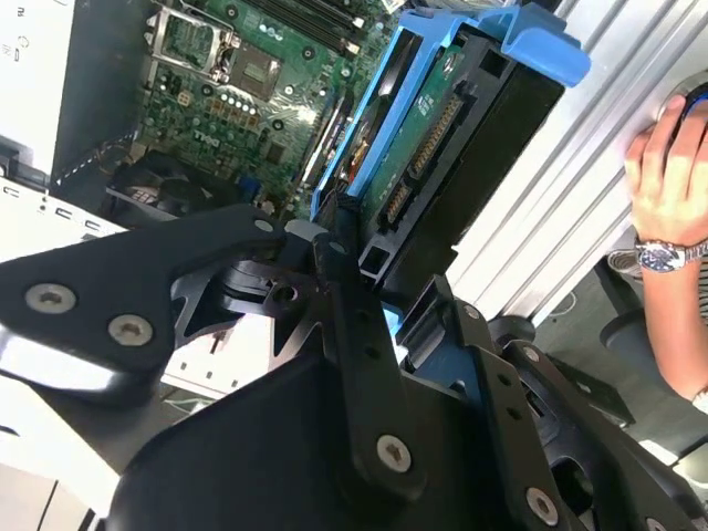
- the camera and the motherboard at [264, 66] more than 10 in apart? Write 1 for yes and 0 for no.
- 1
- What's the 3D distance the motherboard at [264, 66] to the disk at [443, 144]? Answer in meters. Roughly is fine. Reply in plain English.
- The motherboard at [264, 66] and the disk at [443, 144] are 0.34 m apart.
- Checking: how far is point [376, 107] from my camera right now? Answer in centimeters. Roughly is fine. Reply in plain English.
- Point [376, 107] sits 20 cm from the camera.
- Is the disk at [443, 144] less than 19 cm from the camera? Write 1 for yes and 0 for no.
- 1
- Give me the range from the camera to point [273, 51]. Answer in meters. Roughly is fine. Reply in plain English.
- Looking through the camera, point [273, 51] is about 0.40 m away.
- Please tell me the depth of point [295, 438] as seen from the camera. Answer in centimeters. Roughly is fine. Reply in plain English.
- The camera sees point [295, 438] at a depth of 7 cm.
